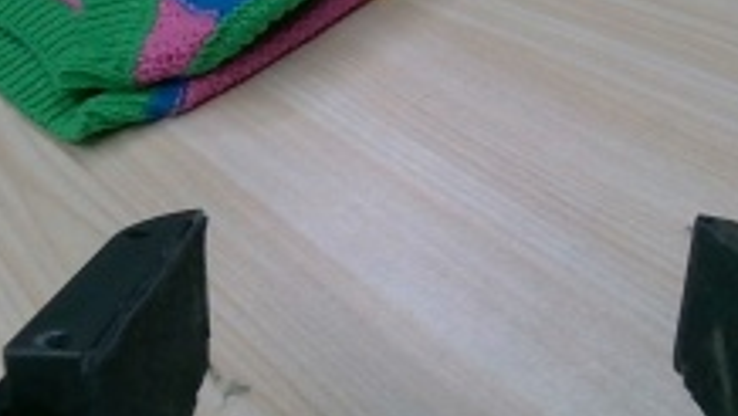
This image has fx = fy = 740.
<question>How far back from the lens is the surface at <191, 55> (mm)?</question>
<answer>Roughly 201 mm.</answer>
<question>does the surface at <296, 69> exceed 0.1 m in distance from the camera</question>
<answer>yep</answer>
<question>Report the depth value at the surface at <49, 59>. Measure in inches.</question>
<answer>Close to 9.0 in.</answer>
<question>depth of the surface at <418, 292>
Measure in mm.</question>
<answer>Around 160 mm.</answer>
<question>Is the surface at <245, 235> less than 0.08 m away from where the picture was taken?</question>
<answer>nope</answer>
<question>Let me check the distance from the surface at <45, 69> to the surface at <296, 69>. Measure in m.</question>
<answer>Approximately 0.079 m.</answer>
